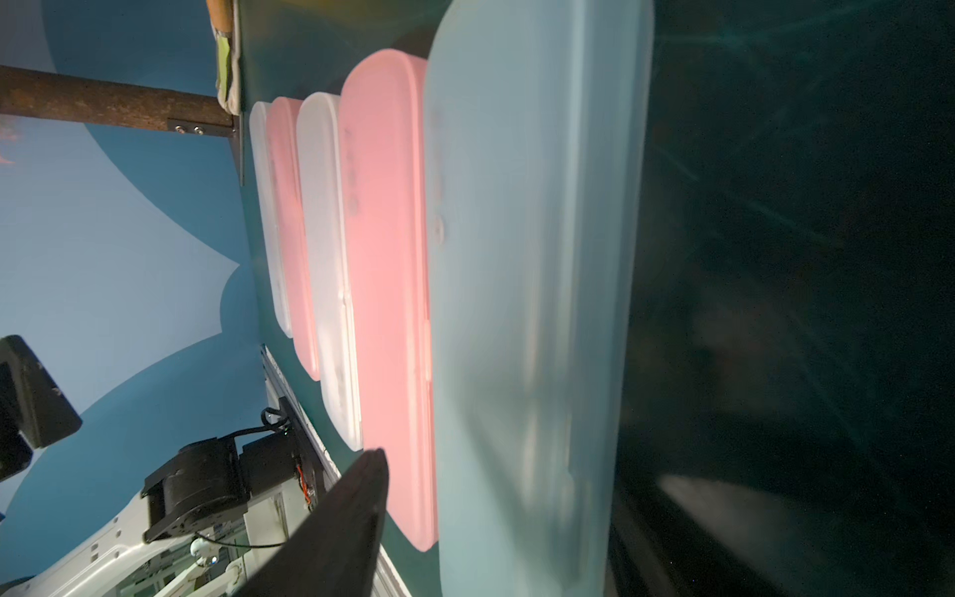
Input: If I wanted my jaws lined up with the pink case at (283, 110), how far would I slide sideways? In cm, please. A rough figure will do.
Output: 15 cm to the left, approximately.
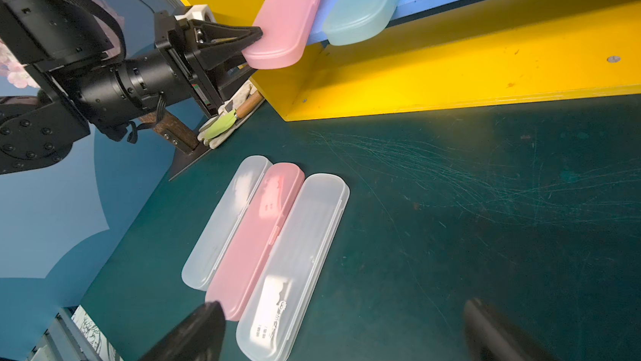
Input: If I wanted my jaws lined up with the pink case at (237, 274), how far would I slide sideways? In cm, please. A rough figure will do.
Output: 15 cm to the left, approximately.
